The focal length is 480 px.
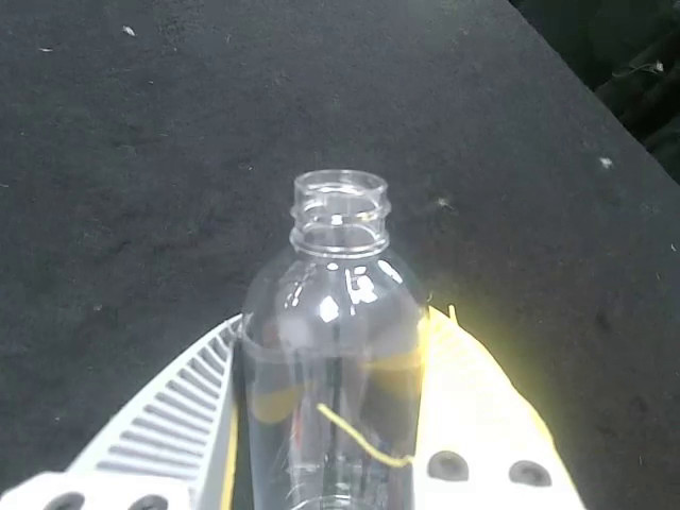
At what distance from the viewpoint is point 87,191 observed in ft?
0.691

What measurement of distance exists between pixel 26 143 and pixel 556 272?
0.280m

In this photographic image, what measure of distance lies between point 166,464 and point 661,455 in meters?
0.268

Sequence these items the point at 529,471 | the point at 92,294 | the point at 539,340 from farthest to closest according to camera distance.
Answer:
1. the point at 539,340
2. the point at 92,294
3. the point at 529,471

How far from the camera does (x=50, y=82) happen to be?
0.230m

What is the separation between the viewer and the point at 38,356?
176 millimetres

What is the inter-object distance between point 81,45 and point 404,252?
0.196 metres

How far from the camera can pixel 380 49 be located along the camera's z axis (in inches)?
12.76

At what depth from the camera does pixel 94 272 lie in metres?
0.196

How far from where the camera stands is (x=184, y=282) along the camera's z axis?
0.677 feet

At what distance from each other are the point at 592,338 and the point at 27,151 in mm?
297

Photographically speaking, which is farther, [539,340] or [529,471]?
[539,340]

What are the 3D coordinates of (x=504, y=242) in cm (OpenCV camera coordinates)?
(10.2, -0.4, 27.9)

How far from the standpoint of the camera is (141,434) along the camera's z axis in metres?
0.087

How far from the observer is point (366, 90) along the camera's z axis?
0.300m

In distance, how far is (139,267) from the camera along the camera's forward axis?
20.3 cm

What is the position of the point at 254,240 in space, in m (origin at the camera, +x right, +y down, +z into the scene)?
(-0.034, -0.004, 0.227)

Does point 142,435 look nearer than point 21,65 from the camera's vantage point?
Yes

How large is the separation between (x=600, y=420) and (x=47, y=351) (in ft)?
0.835

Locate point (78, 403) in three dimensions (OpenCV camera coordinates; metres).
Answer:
(-0.089, 0.055, 0.174)

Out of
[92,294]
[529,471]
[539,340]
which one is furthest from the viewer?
[539,340]

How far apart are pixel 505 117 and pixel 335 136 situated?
13.4 centimetres
